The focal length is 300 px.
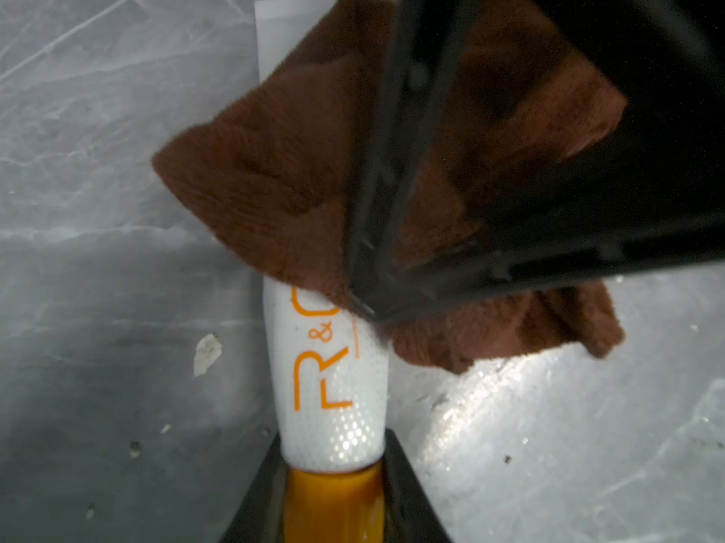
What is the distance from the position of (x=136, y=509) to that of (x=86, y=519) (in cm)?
1.6

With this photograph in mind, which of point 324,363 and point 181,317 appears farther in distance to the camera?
point 181,317

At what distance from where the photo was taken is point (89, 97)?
112 millimetres

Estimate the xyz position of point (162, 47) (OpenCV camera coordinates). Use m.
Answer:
(-0.080, -0.085, 0.117)

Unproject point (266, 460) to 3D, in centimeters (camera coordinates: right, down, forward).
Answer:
(-2.5, 4.6, 7.8)

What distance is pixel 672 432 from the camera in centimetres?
10.7

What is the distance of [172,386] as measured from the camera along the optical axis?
99 mm

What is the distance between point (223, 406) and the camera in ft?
0.324

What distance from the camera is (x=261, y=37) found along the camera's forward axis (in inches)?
4.65

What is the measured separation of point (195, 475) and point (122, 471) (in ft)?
0.079

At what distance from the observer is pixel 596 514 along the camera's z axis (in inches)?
4.00

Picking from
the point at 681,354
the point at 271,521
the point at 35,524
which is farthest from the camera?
the point at 681,354

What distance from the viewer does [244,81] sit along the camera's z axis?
0.117 metres

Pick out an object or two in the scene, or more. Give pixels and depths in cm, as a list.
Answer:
- cloth (277,188): 8.2 cm
- tube (329,376): 8.2 cm

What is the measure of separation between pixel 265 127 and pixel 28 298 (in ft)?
0.340

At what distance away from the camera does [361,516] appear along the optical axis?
0.255ft
